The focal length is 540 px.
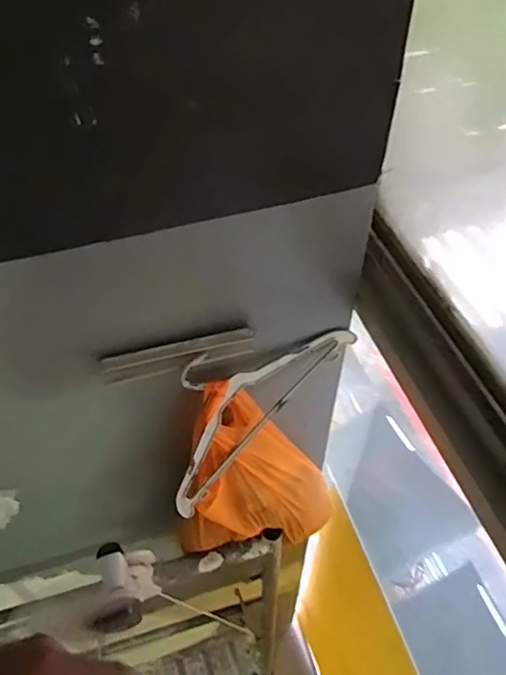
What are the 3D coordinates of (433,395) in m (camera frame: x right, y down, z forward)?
(0.249, 0.080, 0.751)

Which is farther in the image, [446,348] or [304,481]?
[304,481]

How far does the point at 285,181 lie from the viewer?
0.66 m

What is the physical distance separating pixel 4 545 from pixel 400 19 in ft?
3.58

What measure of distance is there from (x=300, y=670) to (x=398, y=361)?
1.85 metres

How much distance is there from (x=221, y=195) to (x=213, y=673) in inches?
47.23

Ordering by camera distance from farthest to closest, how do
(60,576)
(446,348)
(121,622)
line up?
(60,576) > (121,622) > (446,348)

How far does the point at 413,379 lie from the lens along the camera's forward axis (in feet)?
2.54

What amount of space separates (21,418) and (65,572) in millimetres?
620

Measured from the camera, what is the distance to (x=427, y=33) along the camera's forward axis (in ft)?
2.36

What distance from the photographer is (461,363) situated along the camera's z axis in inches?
28.23

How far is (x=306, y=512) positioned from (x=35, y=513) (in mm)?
523

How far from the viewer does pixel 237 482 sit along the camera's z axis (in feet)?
3.10

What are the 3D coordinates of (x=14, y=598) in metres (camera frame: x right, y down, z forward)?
(-0.527, 0.576, 1.197)

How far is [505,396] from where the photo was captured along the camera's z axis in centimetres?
66.0

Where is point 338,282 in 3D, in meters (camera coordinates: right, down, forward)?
(0.152, -0.098, 0.965)

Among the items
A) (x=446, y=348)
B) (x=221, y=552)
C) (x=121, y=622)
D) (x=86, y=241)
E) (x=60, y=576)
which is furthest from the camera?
(x=60, y=576)

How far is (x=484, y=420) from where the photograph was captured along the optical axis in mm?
685

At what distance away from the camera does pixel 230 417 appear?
93.3cm

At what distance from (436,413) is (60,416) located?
22.68 inches

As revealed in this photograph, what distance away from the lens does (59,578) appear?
1245 millimetres

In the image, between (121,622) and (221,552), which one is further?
(221,552)

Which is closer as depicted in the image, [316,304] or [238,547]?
[316,304]
